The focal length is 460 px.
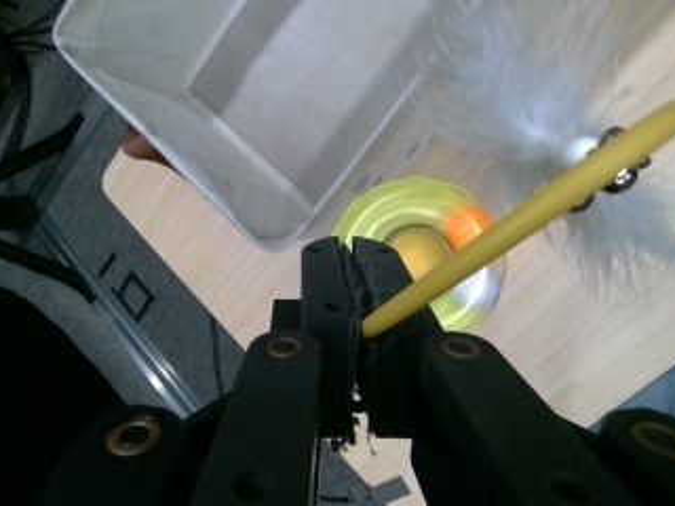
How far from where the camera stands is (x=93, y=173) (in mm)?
1381

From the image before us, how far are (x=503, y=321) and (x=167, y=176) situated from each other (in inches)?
16.83

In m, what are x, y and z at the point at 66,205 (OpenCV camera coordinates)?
(-0.886, -0.155, 1.430)

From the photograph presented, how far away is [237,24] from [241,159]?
164 millimetres

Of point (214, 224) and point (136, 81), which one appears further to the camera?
point (214, 224)

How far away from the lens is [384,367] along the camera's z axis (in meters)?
0.083

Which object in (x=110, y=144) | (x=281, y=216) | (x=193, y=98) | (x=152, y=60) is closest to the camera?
(x=281, y=216)

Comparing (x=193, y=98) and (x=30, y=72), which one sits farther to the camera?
(x=30, y=72)

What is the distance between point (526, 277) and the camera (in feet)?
1.503

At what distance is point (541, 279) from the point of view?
45.4 centimetres

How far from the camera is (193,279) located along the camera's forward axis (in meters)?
0.572

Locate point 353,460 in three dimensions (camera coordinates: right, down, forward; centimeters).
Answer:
(1.7, 24.0, 53.0)

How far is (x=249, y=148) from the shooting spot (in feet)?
1.720

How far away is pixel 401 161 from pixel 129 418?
37.2 centimetres

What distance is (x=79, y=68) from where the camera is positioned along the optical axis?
360 millimetres

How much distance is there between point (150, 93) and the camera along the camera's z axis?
446 millimetres

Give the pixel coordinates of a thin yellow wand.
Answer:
(536, 211)

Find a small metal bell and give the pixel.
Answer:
[625,173]

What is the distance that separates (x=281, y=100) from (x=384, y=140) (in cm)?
23.6
